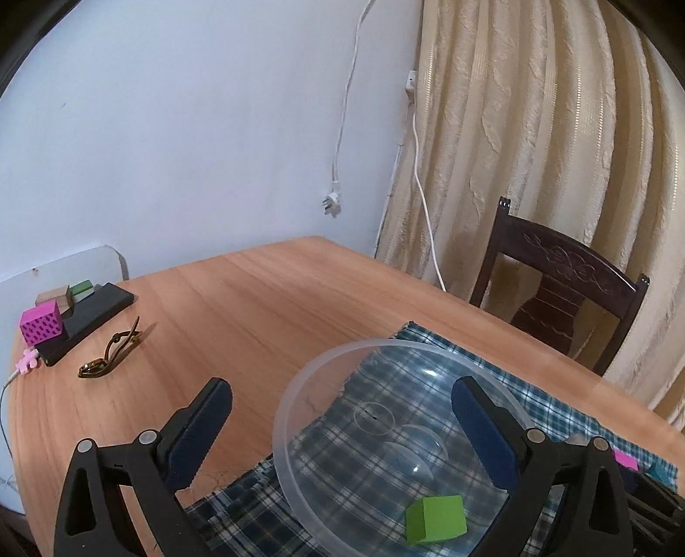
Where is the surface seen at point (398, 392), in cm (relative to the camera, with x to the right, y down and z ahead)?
(5.4, 10.8, 23.5)

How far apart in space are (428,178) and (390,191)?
0.17 metres

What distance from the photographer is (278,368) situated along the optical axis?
0.788ft

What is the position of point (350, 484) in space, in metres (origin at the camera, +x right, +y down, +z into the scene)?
(0.005, 0.140, 0.144)

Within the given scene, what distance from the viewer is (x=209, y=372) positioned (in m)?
0.21

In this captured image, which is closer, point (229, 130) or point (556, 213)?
point (229, 130)

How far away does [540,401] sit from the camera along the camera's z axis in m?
0.24

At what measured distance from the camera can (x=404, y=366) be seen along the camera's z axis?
0.27 metres

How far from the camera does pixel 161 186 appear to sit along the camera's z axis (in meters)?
0.34

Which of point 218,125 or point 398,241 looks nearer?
point 218,125

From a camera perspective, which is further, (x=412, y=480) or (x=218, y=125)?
(x=218, y=125)

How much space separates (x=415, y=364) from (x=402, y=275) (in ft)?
0.88

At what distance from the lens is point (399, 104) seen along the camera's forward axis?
690mm

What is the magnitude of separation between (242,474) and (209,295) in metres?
0.25

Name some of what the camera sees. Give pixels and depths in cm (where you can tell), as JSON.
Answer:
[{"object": "brown clip", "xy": [111, 354]}, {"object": "green cube", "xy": [435, 520], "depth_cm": 10.0}, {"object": "black box", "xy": [87, 317]}, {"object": "blue plaid cloth", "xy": [237, 518], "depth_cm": 10.4}, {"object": "pink dotted block", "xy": [41, 325]}, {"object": "clear plastic bowl", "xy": [297, 387]}]

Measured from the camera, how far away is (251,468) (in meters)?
0.14

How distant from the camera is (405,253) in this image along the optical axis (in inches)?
31.03

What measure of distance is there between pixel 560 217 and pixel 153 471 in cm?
73.4
